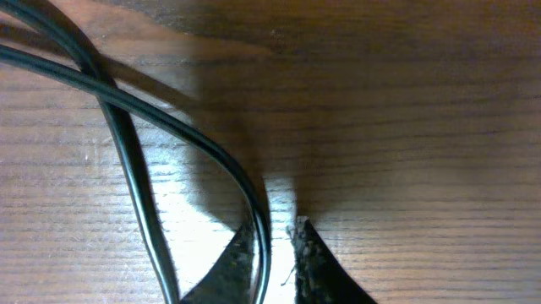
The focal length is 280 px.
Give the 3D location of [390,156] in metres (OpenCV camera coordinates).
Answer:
(0.038, 0.002, 0.085)

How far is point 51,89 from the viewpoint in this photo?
77 millimetres

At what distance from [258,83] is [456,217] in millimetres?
82

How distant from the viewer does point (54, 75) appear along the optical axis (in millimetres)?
73

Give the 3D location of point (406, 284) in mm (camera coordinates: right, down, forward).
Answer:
(54, 52, 105)

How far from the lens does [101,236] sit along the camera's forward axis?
9.6 centimetres

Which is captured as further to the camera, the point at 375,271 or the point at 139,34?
the point at 375,271

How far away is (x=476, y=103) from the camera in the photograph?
79 millimetres

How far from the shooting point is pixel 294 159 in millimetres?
86

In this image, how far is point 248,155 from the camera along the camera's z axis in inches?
3.35

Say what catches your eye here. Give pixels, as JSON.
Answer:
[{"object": "black cable", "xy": [211, 151]}]

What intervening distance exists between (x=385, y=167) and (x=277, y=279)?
5.8 centimetres

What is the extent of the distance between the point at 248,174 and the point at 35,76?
2.60 inches

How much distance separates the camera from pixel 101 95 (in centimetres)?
7.4

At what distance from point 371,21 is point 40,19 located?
0.09m

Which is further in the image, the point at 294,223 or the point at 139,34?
the point at 294,223

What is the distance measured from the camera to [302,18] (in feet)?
0.23

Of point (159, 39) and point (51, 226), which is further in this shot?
point (51, 226)
